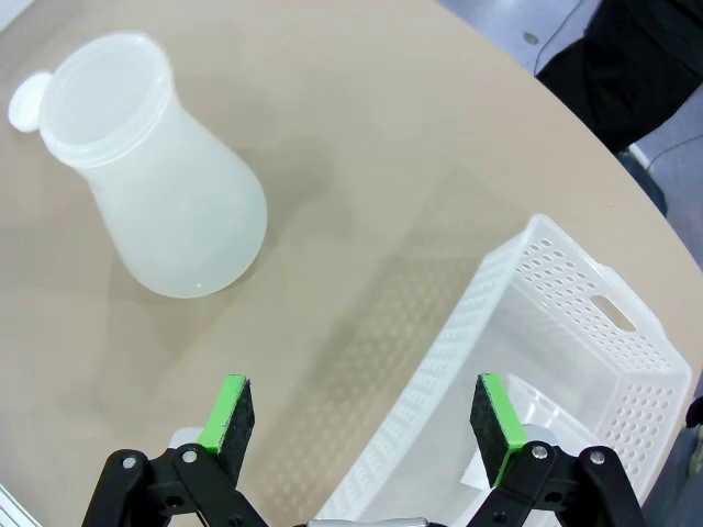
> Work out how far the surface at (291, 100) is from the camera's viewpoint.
28.5 cm
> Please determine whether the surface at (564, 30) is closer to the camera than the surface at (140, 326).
nope
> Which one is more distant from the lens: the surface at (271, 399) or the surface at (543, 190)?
the surface at (543, 190)
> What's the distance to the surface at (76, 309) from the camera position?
23.8 cm
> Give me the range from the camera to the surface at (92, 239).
24.6 cm
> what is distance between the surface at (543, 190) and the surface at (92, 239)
36.4 cm
